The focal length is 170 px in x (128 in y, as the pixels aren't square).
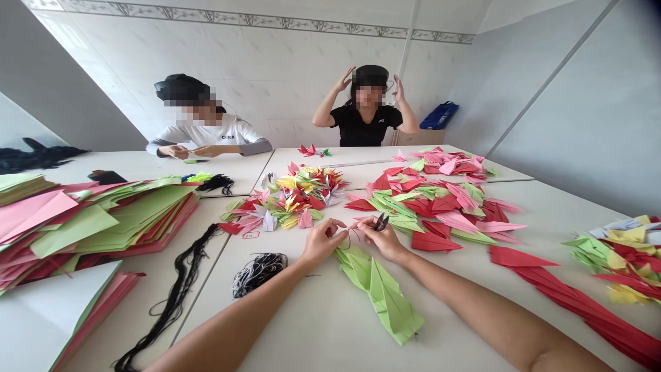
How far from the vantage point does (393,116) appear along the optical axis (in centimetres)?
109.3

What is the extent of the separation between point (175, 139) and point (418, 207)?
137.3 cm

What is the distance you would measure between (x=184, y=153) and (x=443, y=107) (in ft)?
7.733

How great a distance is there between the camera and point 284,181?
1.872ft

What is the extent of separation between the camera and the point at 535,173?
46.32 inches

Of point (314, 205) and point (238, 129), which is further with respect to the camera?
point (238, 129)

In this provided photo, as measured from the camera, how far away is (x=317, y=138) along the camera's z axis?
2008mm

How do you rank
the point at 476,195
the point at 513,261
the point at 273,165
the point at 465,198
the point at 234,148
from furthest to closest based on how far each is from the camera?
1. the point at 234,148
2. the point at 273,165
3. the point at 476,195
4. the point at 465,198
5. the point at 513,261

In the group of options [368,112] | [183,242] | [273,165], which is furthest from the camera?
[368,112]

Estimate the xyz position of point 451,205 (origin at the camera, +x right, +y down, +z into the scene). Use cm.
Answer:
(38.0, 8.0, 49.1)

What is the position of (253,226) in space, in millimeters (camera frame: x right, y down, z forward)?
(-207, 145, 464)

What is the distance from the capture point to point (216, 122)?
0.898 m

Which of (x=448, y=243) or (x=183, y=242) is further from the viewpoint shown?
(x=183, y=242)

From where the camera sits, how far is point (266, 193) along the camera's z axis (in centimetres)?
55.0

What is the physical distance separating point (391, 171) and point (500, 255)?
20.14 inches

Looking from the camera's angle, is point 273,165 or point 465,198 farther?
point 273,165

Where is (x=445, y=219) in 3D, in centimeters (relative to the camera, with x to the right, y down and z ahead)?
(33.0, 12.7, 44.8)

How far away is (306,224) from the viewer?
1.509 feet

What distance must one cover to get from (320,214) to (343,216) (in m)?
0.071

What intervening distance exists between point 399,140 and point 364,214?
1.952 meters

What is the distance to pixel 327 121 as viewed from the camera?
0.984 m

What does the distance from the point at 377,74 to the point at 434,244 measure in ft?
3.126

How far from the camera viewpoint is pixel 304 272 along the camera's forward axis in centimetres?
31.3
